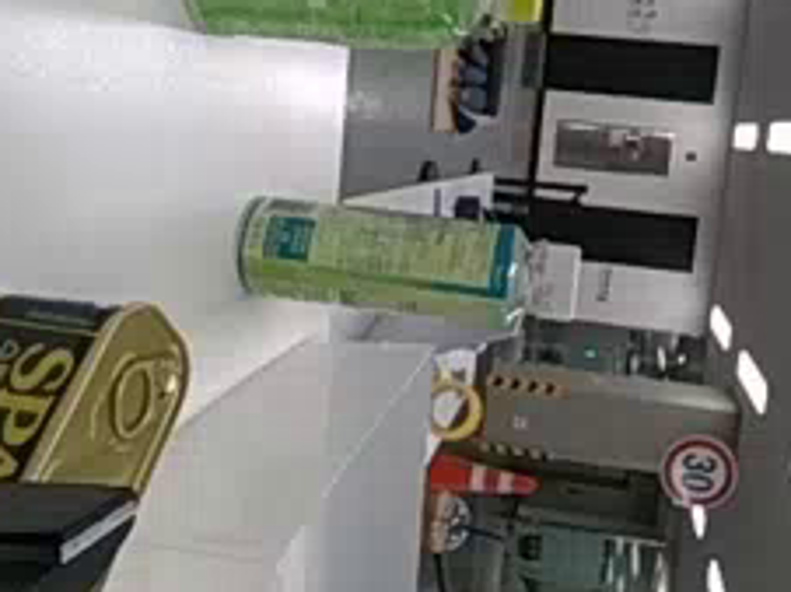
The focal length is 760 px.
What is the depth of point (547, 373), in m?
8.517
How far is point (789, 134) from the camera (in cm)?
726.1
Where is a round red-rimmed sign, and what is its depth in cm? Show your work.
Pixel: (701, 471)
Endpoints: (663, 471), (736, 471)
Size in pixels = 736 - 663 = 73 px
Real size ≈ 44.4 cm
Depth = focal length × real size / size in pixels = 760 × 44.4 / 73 = 462.2 cm
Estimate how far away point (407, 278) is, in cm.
38.9
